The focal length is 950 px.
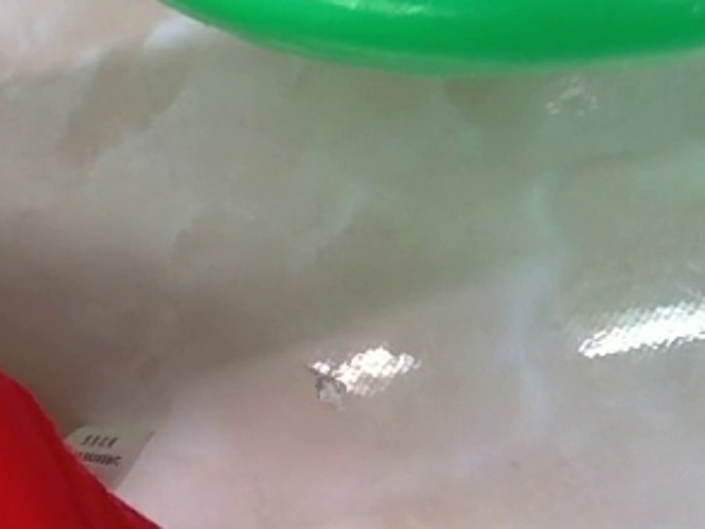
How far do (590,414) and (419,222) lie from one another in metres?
0.043

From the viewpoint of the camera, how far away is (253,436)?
0.166 m

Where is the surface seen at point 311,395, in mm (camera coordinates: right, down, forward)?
(-7, 23, 166)

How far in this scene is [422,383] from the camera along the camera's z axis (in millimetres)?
164

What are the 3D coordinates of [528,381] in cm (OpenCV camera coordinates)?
(2.9, 2.0, 16.2)

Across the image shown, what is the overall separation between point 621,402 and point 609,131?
4.4 centimetres

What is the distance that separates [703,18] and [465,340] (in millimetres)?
98

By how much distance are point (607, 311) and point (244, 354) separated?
6.2 cm

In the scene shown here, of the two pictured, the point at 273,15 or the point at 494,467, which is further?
the point at 494,467

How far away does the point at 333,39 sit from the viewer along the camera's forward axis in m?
0.076

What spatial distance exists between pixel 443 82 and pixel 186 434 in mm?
76

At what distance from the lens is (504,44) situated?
7.3cm

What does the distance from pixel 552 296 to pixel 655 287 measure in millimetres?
16

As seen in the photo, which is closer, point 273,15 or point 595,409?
point 273,15

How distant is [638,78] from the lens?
0.164 m

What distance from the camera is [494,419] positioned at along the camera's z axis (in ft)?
0.532

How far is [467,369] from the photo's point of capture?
0.536 ft

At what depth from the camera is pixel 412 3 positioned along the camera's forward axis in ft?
0.237

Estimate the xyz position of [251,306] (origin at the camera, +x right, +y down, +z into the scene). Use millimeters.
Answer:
(-18, 8, 168)

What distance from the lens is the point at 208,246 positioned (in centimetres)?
17.0
